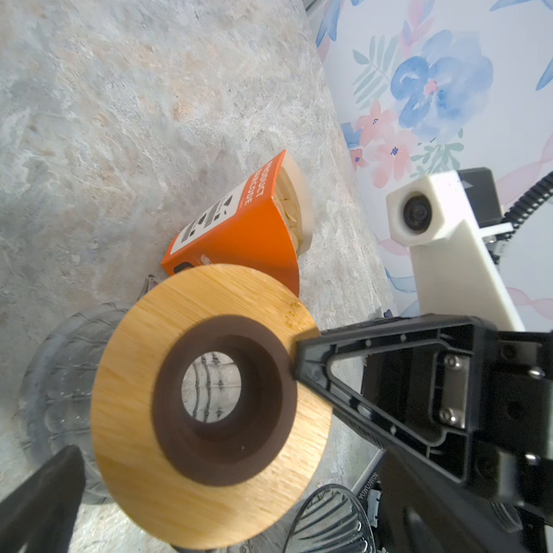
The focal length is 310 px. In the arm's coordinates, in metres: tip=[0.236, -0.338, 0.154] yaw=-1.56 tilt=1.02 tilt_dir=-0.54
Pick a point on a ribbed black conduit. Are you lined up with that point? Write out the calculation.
Ribbed black conduit: pixel (530, 204)
Where the gripper would land if lowered vertically: (182, 452)
Offset right in the image ≈ 0.152 m
Offset up in the image ≈ 0.110 m
Image right, in the arm's axes = (cos(yaw), sin(yaw)) = (cos(-1.56), sin(-1.56)) = (0.011, -1.000)
Image up, in the arm's axes = (-sin(yaw), cos(yaw)) = (1.000, 0.011)
Move = offset right × image right + offset up × image up = 0.152 × (0.011, -1.000) + 0.110 × (1.000, 0.011) = (0.112, -0.151) m
Goal = tip + move = (0.236, -0.338) + (0.112, -0.151) = (0.348, -0.489) m
Distance to move = √(0.112² + (-0.151)²) = 0.188 m
Lined up (within 0.02 m)? 0.188 ≥ 0.02, so no
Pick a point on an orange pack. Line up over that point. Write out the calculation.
Orange pack: pixel (254, 229)
Where the gripper would land if lowered vertically: (182, 452)
Offset right in the image ≈ 0.054 m
Offset up in the image ≈ 0.112 m
Image right, in the arm's axes = (cos(yaw), sin(yaw)) = (cos(-1.56), sin(-1.56)) = (0.011, -1.000)
Image up, in the arm's axes = (-sin(yaw), cos(yaw)) = (1.000, 0.011)
Move = offset right × image right + offset up × image up = 0.054 × (0.011, -1.000) + 0.112 × (1.000, 0.011) = (0.113, -0.053) m
Goal = tip + move = (0.236, -0.338) + (0.113, -0.053) = (0.349, -0.391) m
Distance to move = √(0.113² + (-0.053)²) = 0.125 m
Lined up before moving (within 0.02 m)? 0.125 ≥ 0.02, so no
